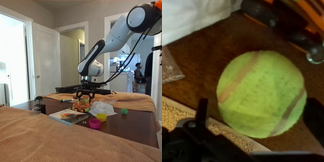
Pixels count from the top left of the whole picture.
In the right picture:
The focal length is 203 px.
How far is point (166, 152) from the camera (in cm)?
10.9
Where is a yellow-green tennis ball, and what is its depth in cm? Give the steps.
Pixel: (261, 94)
Endpoints: (217, 100), (305, 87)
Apparent size = √((305 - 217)² + (100 - 87)²) = 89 px
Physical size ≈ 6.4 cm
Depth = focal length × physical size / apparent size = 203 × 6.4 / 89 = 14.6 cm
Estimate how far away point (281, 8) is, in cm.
13.7
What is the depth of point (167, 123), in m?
0.18
